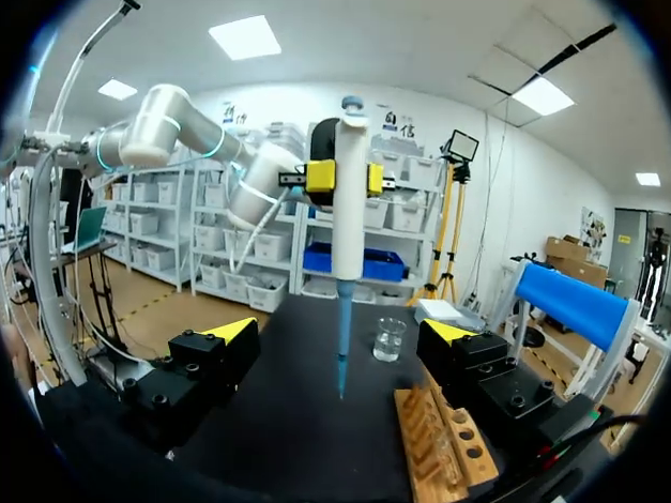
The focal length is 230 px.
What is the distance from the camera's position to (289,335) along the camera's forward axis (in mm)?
521

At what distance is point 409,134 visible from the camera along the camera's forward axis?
2166mm

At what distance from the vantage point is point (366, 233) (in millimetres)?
2423

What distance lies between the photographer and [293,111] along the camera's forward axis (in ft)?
7.266

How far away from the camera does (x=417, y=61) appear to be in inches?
58.35

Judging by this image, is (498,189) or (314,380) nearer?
(314,380)

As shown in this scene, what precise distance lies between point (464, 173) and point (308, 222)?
146.8cm

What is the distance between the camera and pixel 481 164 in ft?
7.026

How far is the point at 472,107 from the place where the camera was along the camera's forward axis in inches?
79.55

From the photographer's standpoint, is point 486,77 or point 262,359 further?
point 486,77

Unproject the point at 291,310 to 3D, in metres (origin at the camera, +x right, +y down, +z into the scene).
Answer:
(-0.132, 0.179, 0.657)

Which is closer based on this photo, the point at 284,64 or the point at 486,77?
the point at 486,77

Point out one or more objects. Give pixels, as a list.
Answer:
- rack [448,437]
- beaker [390,340]
- pipette [348,206]

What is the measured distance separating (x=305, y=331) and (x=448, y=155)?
165.7 cm

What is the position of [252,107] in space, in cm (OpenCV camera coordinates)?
(-104.1, -175.2, 222.9)

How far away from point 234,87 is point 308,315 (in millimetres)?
3079

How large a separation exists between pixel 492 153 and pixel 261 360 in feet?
10.001

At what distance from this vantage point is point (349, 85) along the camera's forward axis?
2.111 m
